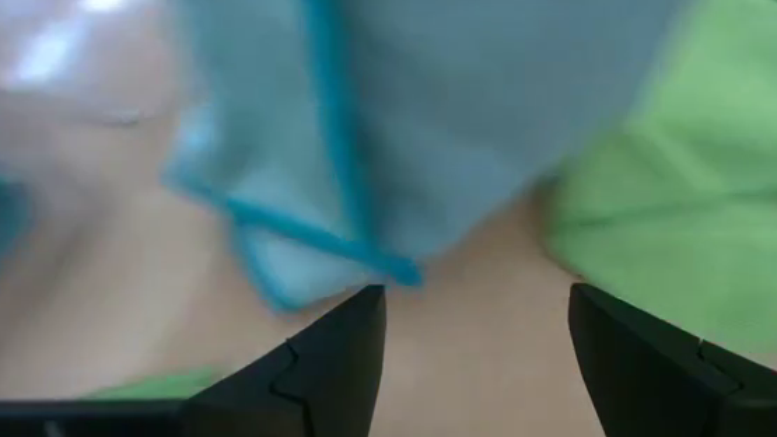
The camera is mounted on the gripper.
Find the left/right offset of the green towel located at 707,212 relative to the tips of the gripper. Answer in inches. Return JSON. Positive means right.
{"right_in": 4.5}
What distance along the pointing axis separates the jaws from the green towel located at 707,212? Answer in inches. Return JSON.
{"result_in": 4.0}
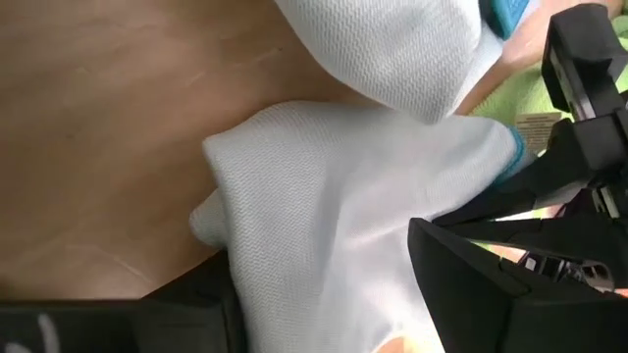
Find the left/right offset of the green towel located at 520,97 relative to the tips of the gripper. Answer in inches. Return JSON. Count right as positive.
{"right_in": 3.9}
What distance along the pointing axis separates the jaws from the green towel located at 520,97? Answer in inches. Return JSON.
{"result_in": 3.1}
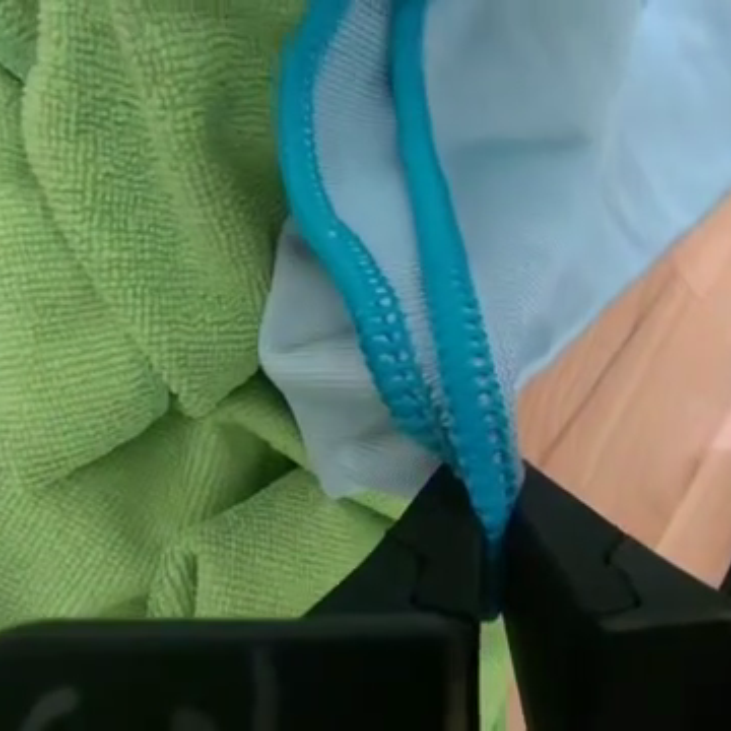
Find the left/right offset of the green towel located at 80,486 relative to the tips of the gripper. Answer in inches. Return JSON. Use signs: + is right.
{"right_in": -3.6}
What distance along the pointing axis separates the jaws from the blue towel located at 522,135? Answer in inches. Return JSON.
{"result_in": 2.3}
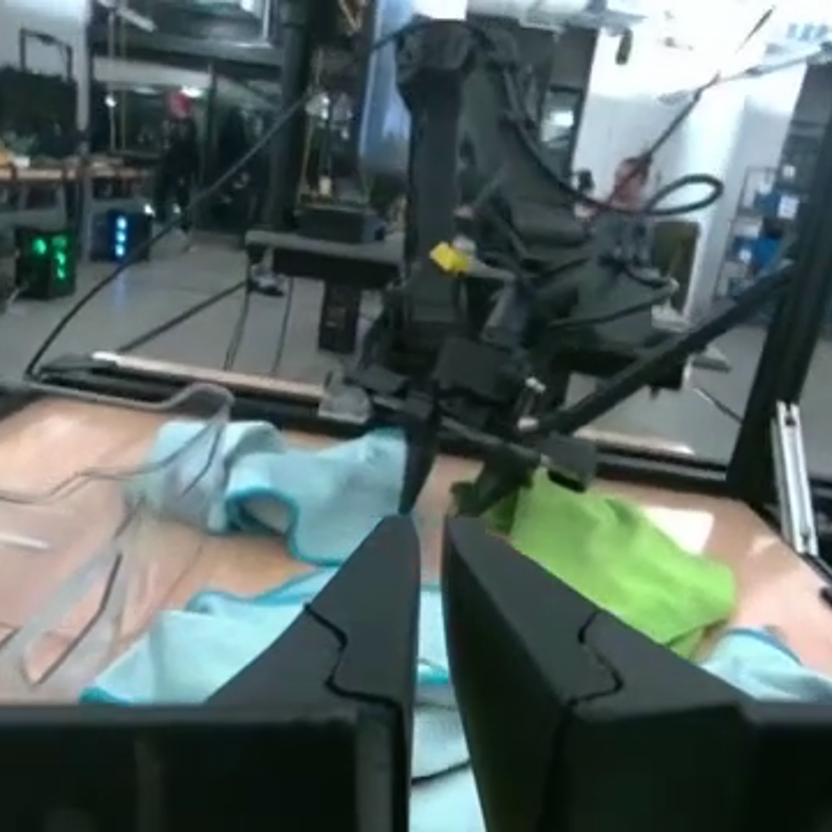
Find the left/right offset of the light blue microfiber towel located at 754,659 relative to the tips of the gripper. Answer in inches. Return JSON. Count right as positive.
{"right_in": 8.2}
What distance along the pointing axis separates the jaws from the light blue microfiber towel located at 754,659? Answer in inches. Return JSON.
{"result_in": 9.7}
